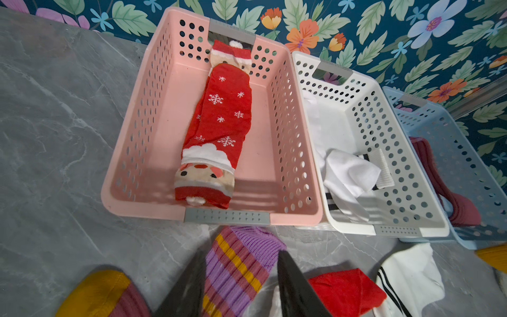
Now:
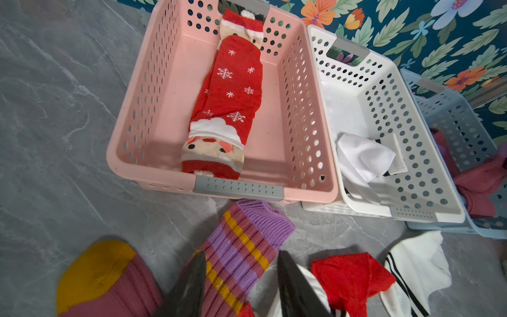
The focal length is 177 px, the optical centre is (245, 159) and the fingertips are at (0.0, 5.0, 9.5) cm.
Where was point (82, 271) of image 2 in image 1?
[77, 303]
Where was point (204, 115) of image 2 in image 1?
[196, 141]
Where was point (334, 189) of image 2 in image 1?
[319, 211]
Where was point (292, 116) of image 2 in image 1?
[280, 137]
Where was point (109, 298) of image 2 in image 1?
out of view
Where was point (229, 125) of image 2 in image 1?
[220, 150]
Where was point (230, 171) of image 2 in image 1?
[220, 195]
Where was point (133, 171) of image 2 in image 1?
[126, 208]
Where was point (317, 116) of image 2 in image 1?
[302, 139]
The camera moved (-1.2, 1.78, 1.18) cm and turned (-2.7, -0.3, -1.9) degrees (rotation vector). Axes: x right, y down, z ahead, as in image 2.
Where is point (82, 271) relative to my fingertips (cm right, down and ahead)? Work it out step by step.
Match in image 1: (77, 303)
Lens distortion: small, but non-square pixels can throw off triangulation
Depth by eye ≈ 15.0 cm
Right of the camera ≈ -13.8 cm
Down from the camera ≈ 8.9 cm
Offset = (right, down, depth) - fingertips = (-13.8, 8.9, 15.0) - (0.0, 5.0, 9.5) = (-13.8, 3.9, 5.5) cm
Is that point where the fingertips would close? no
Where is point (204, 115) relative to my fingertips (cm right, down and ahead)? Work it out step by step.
Match in image 1: (196, 141)
Lens distortion: small, but non-square pixels can throw off triangulation
Depth by eye ≈ 24.4 cm
Right of the camera ≈ -5.6 cm
Down from the camera ≈ -5.7 cm
Offset = (right, down, depth) - fingertips = (-5.6, -5.7, 24.4) - (0.0, 5.0, 9.5) = (-5.6, -10.7, 14.9) cm
Is that point where the fingertips would close? no
